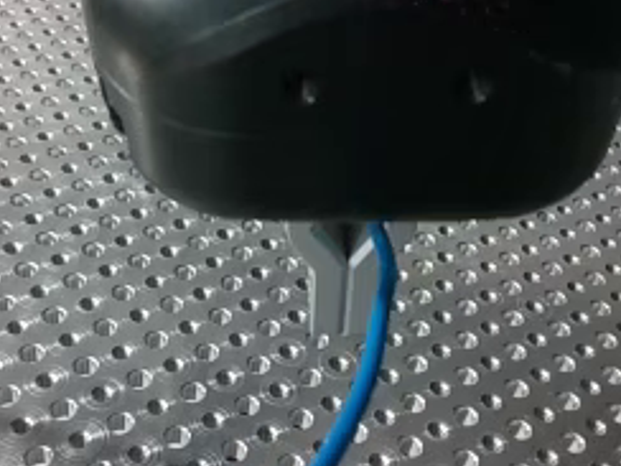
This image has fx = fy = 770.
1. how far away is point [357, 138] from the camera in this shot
8.4 centimetres.
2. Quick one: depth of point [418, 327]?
32.6 centimetres.
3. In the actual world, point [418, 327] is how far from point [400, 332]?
1.2 centimetres.
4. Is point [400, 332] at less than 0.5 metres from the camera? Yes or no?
Yes.
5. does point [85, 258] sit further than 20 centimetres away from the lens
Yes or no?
Yes.
